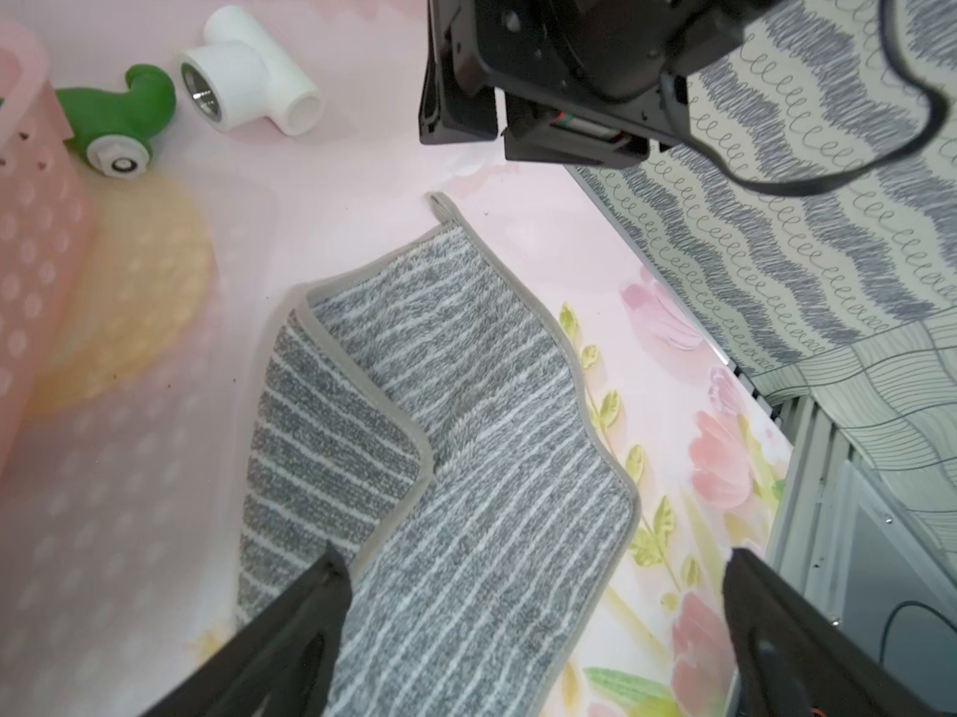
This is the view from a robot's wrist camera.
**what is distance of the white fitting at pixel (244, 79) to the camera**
22.9 cm

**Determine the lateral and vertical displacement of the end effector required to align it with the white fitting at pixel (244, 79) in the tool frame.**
Left: 16.3 cm / up: 10.6 cm

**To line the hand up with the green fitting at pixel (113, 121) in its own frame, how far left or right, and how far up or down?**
Left: 20.4 cm / up: 8.7 cm

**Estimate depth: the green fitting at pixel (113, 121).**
19.7 cm

